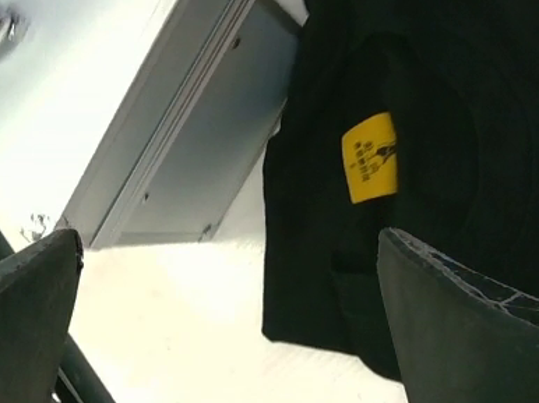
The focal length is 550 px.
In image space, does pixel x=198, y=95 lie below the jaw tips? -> No.
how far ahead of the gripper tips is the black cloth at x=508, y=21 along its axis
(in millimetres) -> 166 millimetres.
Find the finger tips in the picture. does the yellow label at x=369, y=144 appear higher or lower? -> Higher.
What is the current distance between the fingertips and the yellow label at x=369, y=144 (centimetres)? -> 17.4 centimetres.
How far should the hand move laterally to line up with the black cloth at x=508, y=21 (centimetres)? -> 14.9 centimetres right.
